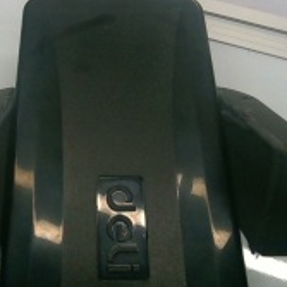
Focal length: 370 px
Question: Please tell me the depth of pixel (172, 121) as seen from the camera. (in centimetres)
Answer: The depth is 8.5cm.

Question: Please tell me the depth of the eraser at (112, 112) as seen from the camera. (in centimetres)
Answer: The depth is 8.4cm.

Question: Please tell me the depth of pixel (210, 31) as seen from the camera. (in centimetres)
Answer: The depth is 14.0cm.

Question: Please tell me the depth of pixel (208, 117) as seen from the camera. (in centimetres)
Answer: The depth is 8.8cm.

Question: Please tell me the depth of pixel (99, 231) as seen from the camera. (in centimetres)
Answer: The depth is 7.3cm.

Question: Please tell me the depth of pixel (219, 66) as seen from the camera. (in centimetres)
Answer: The depth is 13.6cm.

